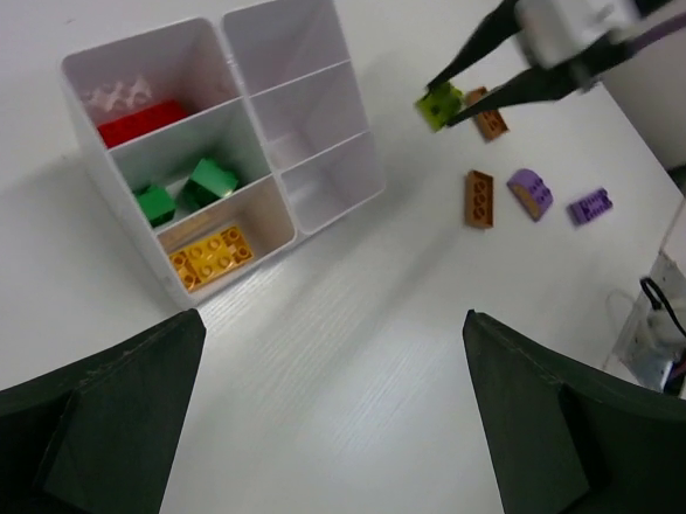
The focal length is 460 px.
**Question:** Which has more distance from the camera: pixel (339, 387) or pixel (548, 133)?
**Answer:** Pixel (548, 133)

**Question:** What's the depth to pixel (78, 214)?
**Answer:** Around 35.2 centimeters

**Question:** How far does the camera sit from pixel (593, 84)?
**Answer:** Around 30.3 centimeters

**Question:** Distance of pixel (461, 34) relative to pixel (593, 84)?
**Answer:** Around 32.5 centimeters

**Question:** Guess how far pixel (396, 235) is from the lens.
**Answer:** Around 47.0 centimeters

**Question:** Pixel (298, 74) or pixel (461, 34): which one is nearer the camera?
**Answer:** Pixel (298, 74)

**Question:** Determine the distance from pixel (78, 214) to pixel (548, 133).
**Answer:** Around 56.1 centimeters

